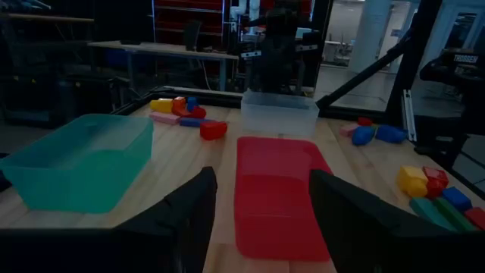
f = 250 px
Prompt: sideways and vertical correction to aim the gripper at the small blue block at pixel <455, 197> in centimetres? A rough figure will do. Digits only. Use signs: + is left and up.
Response: -29, -14

Prompt: I need the approach-axis distance from the fingertips to the small blue block at pixel <455, 197>. [centimetres] A rough figure will do. Digits only.
Response: 21

Prompt: Quick one: fingertip distance to the red block at pixel <213, 128> in centimetres? A rough figure will do. Digits only.
Response: 43

